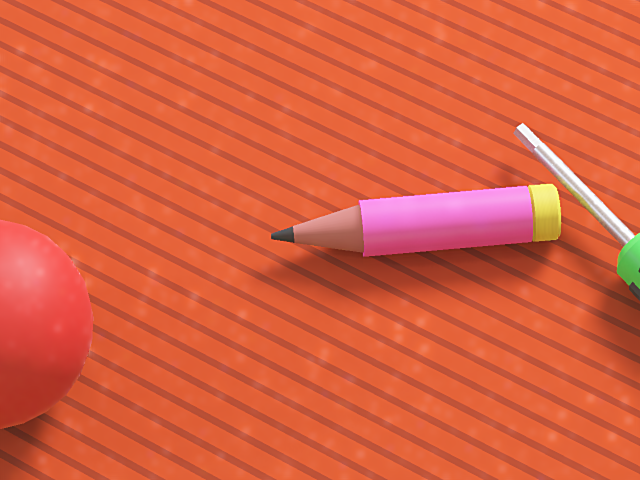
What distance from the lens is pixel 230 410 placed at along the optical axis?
67.8 cm

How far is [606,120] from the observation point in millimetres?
734

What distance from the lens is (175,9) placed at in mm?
761

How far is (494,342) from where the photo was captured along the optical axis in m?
0.690

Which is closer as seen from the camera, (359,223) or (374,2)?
(359,223)

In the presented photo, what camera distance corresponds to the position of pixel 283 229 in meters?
0.700

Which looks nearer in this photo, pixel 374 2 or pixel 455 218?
pixel 455 218

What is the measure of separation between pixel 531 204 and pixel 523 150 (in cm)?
3.6

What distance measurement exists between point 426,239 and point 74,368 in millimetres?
121

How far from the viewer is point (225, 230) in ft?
2.338

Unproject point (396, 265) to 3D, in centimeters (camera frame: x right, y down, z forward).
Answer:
(2.4, 0.8, 70.5)

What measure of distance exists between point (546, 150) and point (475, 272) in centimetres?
4.7

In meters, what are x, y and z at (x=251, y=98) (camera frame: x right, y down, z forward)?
(-0.023, -0.047, 0.740)

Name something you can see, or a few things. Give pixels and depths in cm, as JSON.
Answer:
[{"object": "marker", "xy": [436, 222], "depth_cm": 69.4}]

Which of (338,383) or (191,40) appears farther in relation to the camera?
(191,40)

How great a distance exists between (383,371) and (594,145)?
110 mm

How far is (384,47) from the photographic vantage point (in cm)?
75.1

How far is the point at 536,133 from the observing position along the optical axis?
2.400ft
